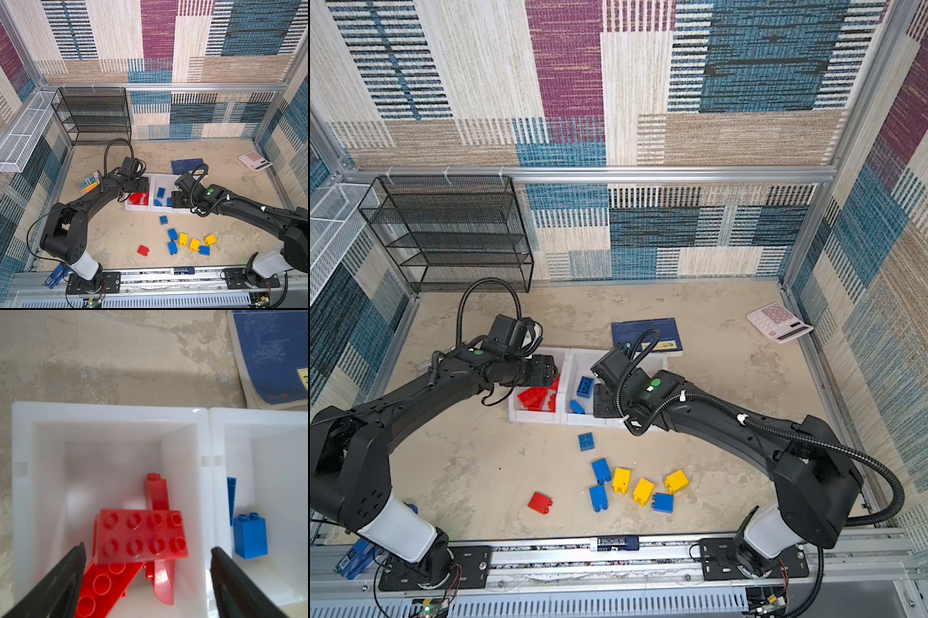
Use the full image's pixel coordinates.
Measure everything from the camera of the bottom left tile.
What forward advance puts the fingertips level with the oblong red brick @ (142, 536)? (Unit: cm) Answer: 2 cm
